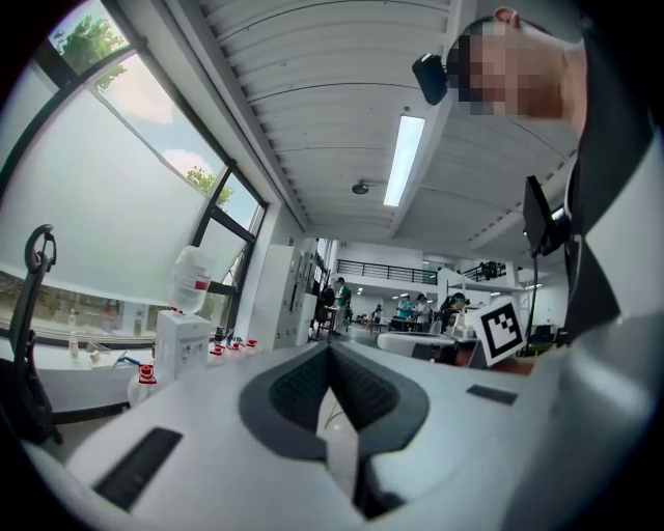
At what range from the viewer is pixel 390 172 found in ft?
4.708

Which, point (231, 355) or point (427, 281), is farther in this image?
point (427, 281)

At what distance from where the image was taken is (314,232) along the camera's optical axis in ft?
11.526

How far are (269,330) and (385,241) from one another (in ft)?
8.912

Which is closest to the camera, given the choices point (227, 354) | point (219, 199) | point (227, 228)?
point (227, 354)

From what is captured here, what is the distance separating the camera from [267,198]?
232.9 centimetres

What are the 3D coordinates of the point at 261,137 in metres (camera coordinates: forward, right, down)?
(1.443, -0.799, -1.510)

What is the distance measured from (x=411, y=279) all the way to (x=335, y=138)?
4379 millimetres

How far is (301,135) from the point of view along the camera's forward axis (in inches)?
58.00

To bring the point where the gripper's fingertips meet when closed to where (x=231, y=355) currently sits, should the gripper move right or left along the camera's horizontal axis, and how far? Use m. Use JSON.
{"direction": "left", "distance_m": 1.034}

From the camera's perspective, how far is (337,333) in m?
4.340

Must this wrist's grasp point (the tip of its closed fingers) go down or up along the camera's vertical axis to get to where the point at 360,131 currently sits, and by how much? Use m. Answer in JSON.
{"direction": "up", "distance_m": 1.473}

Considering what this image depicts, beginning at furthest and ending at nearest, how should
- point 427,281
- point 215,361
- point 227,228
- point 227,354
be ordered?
1. point 427,281
2. point 227,228
3. point 227,354
4. point 215,361

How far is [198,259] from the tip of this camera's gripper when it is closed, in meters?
1.185

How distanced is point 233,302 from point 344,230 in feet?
8.297

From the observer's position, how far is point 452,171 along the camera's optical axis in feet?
4.849

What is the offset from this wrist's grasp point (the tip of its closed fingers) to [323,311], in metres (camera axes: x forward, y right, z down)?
(3.401, -0.174, 0.990)

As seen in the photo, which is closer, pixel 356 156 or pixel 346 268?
pixel 356 156

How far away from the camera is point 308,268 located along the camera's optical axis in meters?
2.839

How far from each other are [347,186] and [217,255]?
205.8 cm

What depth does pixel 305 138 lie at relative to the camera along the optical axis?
1512 millimetres

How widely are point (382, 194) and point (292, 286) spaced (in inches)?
77.15

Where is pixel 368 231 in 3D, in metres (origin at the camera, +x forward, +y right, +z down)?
(3.266, 0.823, -0.740)

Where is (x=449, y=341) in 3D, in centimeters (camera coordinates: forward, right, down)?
(15.9, 15.1, 9.6)

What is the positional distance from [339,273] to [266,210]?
2978 millimetres

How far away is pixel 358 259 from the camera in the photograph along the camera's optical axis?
4.759 metres

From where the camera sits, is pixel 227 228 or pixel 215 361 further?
pixel 227 228
